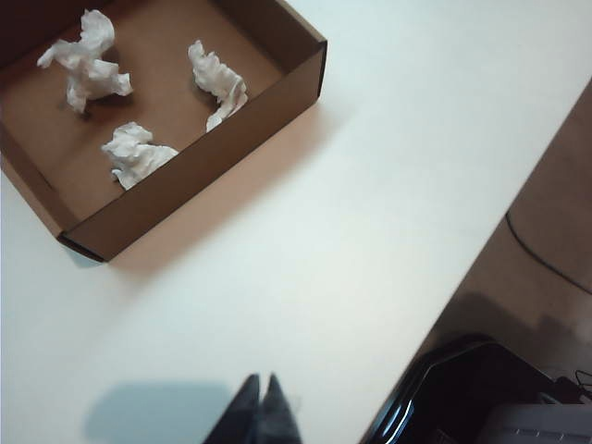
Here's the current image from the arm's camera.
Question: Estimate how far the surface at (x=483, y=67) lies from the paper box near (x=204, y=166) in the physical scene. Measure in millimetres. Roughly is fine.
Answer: 245

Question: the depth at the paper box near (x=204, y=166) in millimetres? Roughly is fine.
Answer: 284

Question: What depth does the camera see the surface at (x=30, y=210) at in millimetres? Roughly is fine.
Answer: 299

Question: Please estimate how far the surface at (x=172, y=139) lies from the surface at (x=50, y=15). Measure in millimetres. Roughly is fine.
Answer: 137

